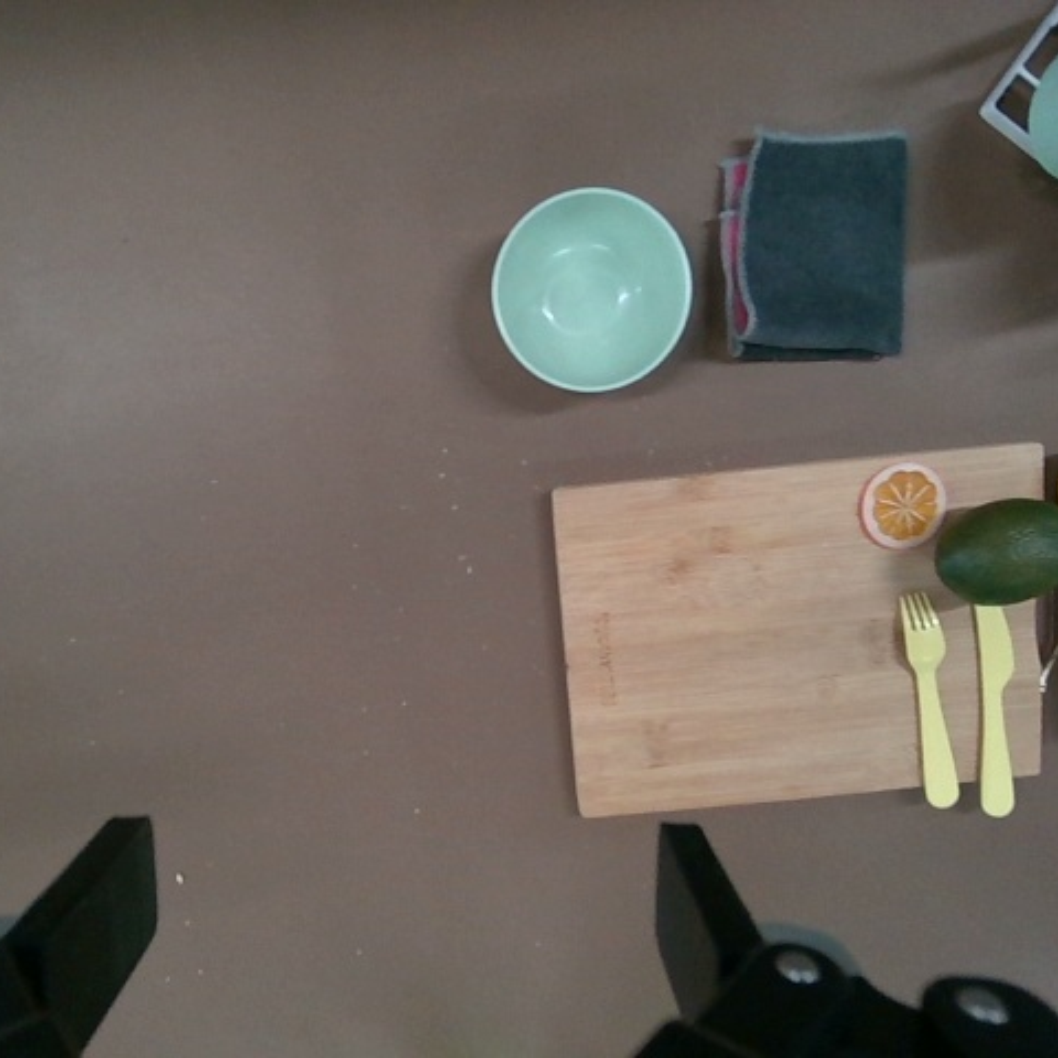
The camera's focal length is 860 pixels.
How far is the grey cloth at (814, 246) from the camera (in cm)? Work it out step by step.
True span ~ 14.1 cm
Edge pixels: (814, 137), (814, 358)
Span in pixels = 358 - 137 = 221 px
Depth = focal length * true span / span in pixels = 860 * 14.1 / 221 = 54.9 cm
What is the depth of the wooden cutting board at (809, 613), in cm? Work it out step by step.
True span ~ 23.7 cm
Edge pixels: (796, 466), (825, 795)
Span in pixels = sqrt((825 - 796)**2 + (795 - 466)**2) = 330 px
Depth = focal length * true span / span in pixels = 860 * 23.7 / 330 = 61.8 cm
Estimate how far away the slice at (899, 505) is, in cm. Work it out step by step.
True span ~ 5.8 cm
Edge pixels: (860, 505), (946, 505)
Span in pixels = 946 - 860 = 86 px
Depth = focal length * true span / span in pixels = 860 * 5.8 / 86 = 58.0 cm
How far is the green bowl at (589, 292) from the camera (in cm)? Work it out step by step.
True span ~ 12.1 cm
Edge pixels: (591, 188), (591, 391)
Span in pixels = 391 - 188 = 203 px
Depth = focal length * true span / span in pixels = 860 * 12.1 / 203 = 51.3 cm
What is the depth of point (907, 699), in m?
0.59
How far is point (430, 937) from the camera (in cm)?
64.5
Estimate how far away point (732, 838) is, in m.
0.63
